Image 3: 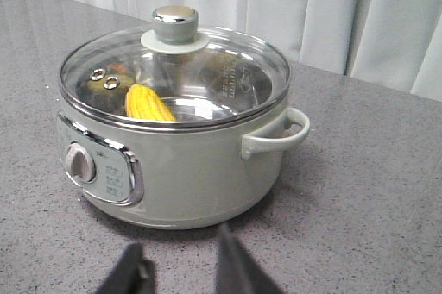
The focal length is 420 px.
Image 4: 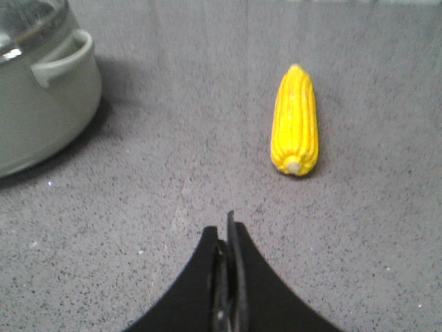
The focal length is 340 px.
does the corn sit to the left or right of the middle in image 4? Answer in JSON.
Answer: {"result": "right"}
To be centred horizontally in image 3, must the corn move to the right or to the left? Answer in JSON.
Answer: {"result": "right"}
